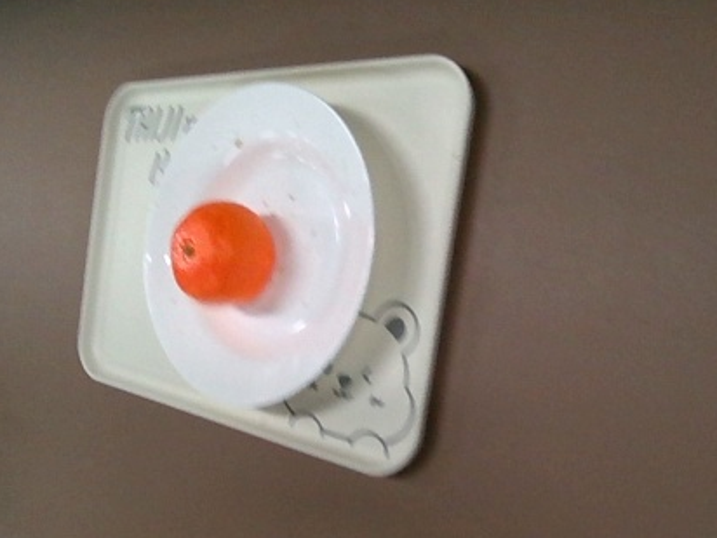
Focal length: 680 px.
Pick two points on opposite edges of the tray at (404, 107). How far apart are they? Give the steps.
Real size ≈ 27.2 cm
Edge pixels: (240, 430), (296, 66)
Size in the image = sqrt((296 - 240)^2 + (430 - 66)^2) = 368 px
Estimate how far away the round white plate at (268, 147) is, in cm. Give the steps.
Real size ≈ 23.7 cm
Edge pixels: (259, 84), (259, 406)
Size in the image = 406 - 84 = 322 px
Distance = focal length * real size / size in the image = 680 * 23.7 / 322 = 50.0 cm
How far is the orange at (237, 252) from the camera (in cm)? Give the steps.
Real size ≈ 7.0 cm
Edge pixels: (171, 252), (274, 252)
Size in the image = 274 - 171 = 103 px
Distance = focal length * real size / size in the image = 680 * 7.0 / 103 = 46.2 cm
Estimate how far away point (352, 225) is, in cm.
45.5
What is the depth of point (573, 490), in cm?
37.3
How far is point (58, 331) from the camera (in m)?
0.67
